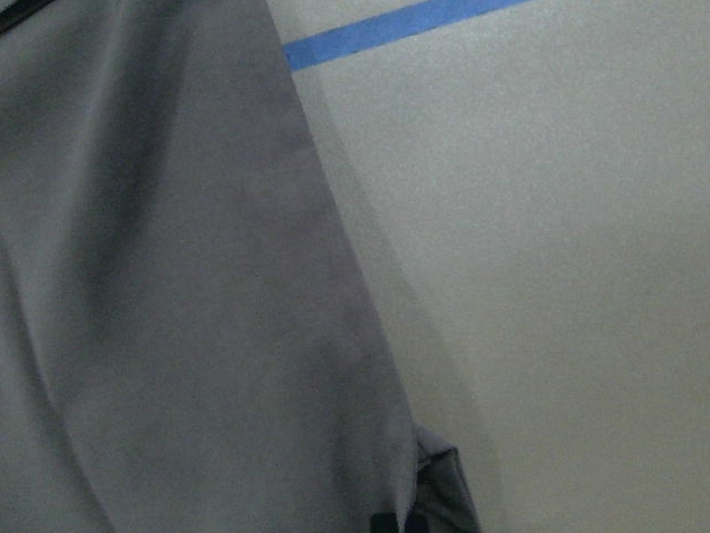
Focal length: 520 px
(1) Taking depth into account, what's the distance between point <300, 177> and point <79, 488> in centimetres?
Solution: 12.7
(2) Taking depth into account, what's the distance between point <230, 24> and point <172, 426> in centimetres?
Solution: 14.1
(3) Taking depth into account, what's the distance between point <166, 328> and point <587, 218> in centimetres?
Solution: 14.1
(4) How far from the camera would you say point <587, 218> is in centimetres?
Solution: 15.9
(5) From where this photo was taken, how far away is point <549, 101> in centimetres?
Solution: 16.3
(6) Give me the range from the camera to point <230, 24>. Measure in centimetres.
Solution: 18.3
(7) How far is point <172, 426> from me, looking through this camera in centimetres?
Solution: 17.3
